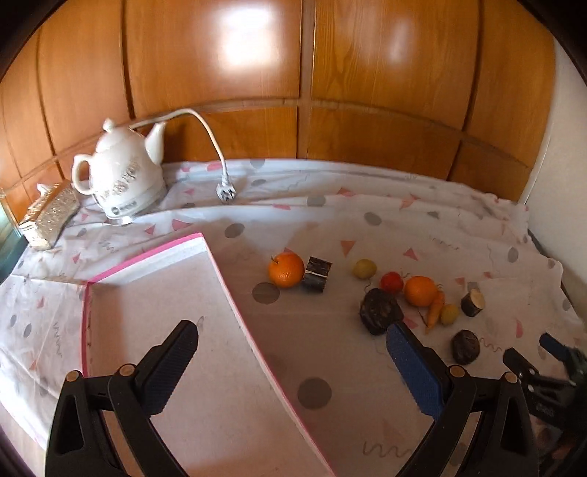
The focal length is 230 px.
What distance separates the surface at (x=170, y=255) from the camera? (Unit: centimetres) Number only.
26.4
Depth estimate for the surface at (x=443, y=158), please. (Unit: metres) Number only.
0.419
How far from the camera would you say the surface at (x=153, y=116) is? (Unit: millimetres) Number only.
355
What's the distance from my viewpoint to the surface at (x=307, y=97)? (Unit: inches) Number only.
14.0
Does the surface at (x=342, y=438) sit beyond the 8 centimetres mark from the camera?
yes
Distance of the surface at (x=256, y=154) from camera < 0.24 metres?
no
